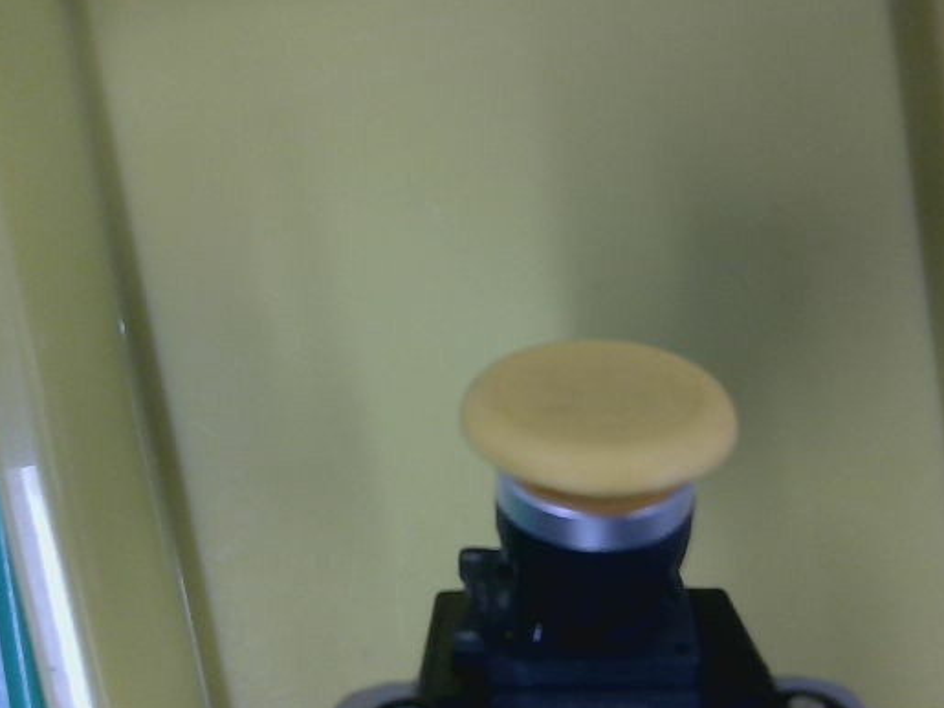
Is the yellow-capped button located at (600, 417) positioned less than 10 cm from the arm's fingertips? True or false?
True.
